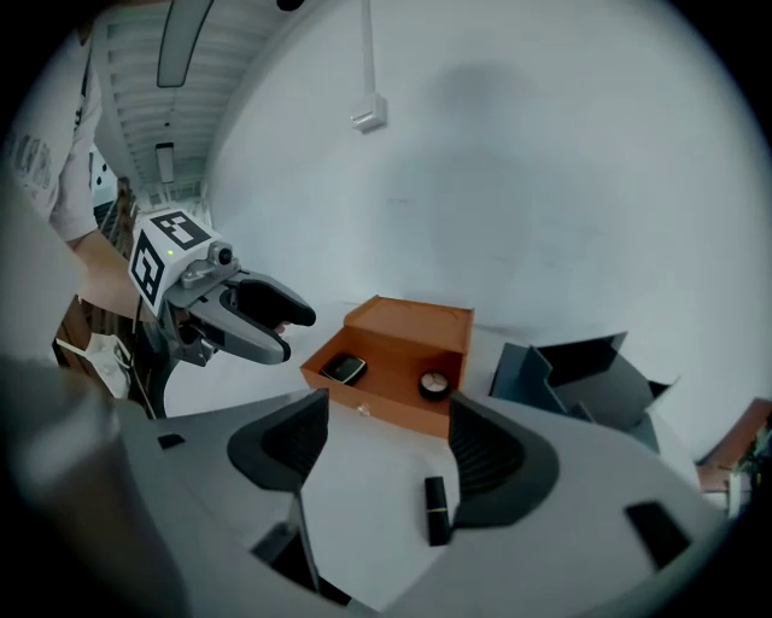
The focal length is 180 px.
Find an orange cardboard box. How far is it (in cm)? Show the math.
Position in the image: (403, 339)
Opposite edges: (328, 341), (463, 375)
Size in pixels = sqrt((463 - 328)^2 + (375 - 341)^2) = 139 px
Actual size ≈ 25.0 cm
Depth = focal length * actual size / size in pixels = 180 * 25.0 / 139 = 32.4 cm
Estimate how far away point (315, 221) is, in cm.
64.2
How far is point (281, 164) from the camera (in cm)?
64.4
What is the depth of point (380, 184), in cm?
44.7
